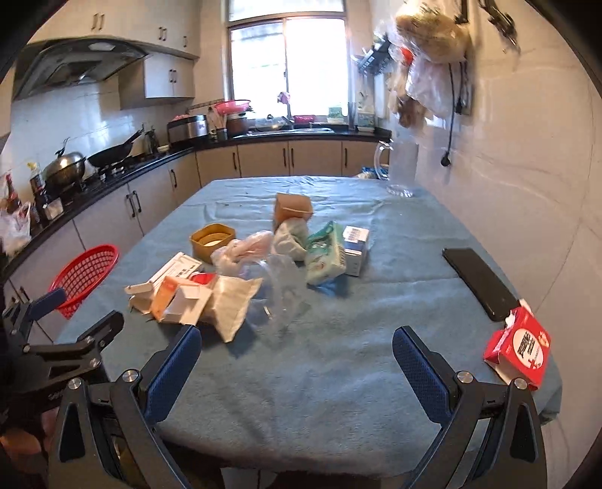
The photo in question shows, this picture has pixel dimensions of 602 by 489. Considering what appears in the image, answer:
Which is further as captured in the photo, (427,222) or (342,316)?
(427,222)

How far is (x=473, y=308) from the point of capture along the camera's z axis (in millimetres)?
234

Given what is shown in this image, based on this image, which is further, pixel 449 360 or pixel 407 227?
pixel 407 227

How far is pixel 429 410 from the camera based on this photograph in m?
0.063

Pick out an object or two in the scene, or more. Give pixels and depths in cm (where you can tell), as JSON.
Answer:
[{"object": "hanging bags", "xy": [429, 49]}, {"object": "clear plastic cup", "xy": [282, 286]}, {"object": "red basket", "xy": [85, 273]}, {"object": "worktop", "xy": [339, 376], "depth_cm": 18.2}]

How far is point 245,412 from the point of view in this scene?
0.154 metres

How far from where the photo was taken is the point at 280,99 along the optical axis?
4.962 ft

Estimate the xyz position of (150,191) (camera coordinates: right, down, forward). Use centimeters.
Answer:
(-85.1, -39.3, 110.1)

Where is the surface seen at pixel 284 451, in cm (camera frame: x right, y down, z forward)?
(-0.9, 14.4, 12.7)

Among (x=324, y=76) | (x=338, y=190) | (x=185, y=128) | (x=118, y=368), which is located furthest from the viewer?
(x=324, y=76)

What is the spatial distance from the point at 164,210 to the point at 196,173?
49.4 centimetres

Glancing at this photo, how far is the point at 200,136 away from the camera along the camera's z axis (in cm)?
150.4

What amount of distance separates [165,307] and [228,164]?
161.9 centimetres

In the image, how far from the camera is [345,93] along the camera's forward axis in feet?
5.496

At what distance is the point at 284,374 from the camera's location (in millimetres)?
187

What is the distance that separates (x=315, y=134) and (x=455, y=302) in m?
1.490

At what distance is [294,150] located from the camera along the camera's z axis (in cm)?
149.0

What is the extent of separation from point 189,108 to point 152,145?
2.151 ft
